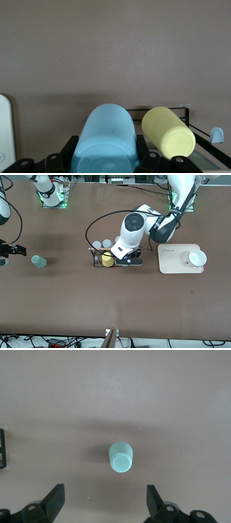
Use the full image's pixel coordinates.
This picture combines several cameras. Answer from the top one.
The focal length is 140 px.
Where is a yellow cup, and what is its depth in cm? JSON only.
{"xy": [167, 131], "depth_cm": 21.0}
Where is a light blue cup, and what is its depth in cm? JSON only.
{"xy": [106, 139], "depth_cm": 11.9}
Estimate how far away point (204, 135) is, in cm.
39.2
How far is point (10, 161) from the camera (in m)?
0.363
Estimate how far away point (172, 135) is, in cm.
20.6
